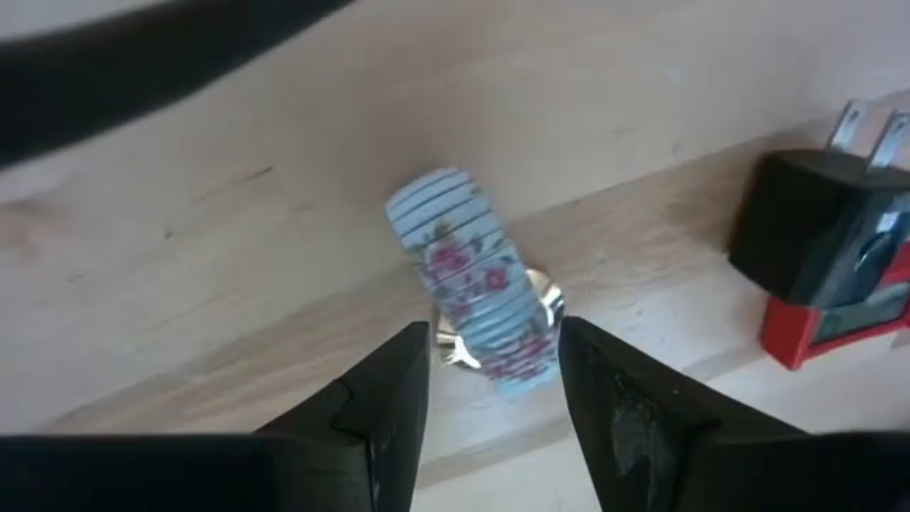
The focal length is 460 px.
> Find the gripper displacement, left-right and up-down in the camera view, that aligns it with the black charger.
0.090 meters right and 0.021 meters up to line up with the black charger.
> whats the distance gripper tips -> the red case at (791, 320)
The red case is 0.131 meters away.
> What distance is the black charger from the camera at?
Around 0.125 meters.
